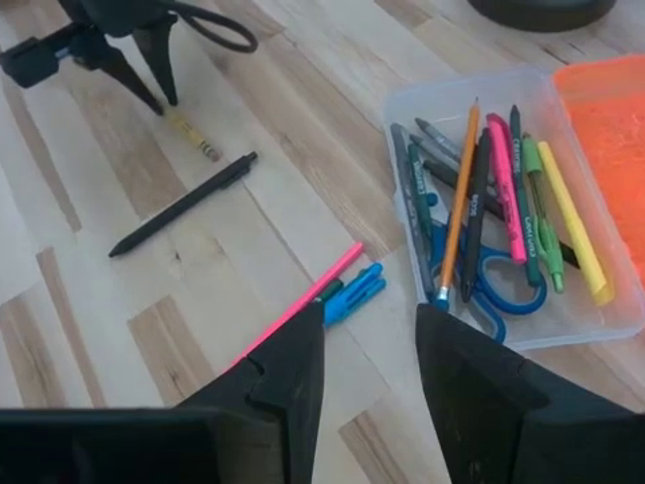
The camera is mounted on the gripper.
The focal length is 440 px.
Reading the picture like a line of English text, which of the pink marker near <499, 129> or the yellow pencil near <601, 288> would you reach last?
The yellow pencil.
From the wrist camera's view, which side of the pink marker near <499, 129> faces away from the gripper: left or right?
Right.
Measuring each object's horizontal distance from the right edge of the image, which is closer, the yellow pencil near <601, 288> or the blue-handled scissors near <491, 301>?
The yellow pencil.
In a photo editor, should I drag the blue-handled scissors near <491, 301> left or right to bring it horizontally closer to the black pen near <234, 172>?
Left.
